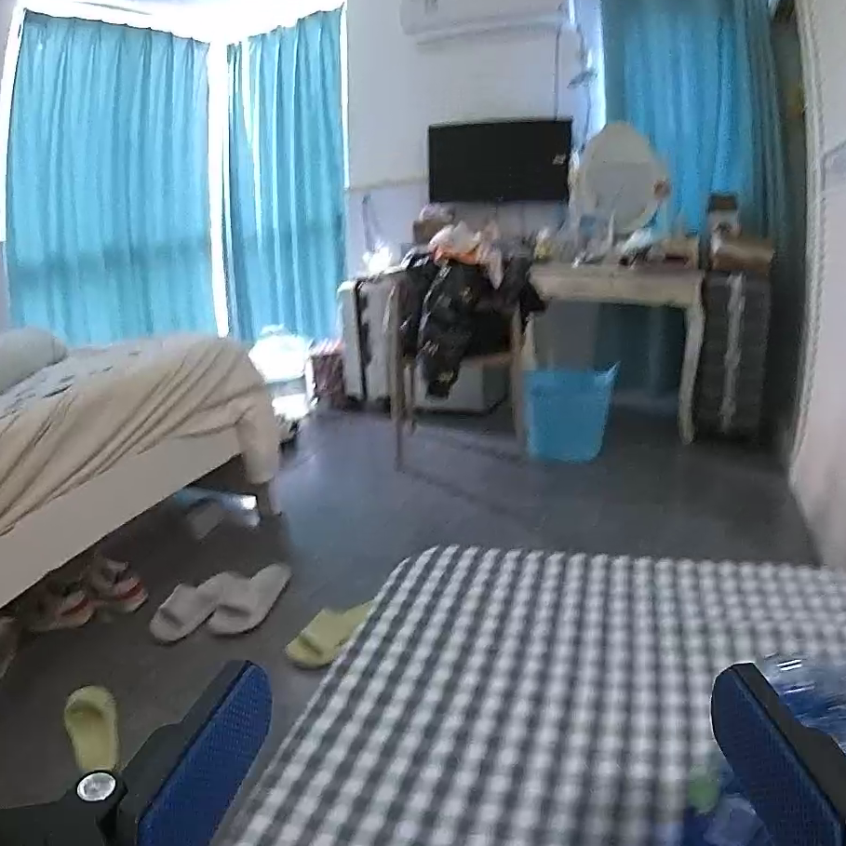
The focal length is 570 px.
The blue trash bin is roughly 30.7 centimeters across.
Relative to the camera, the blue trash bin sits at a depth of 205.7 centimeters.
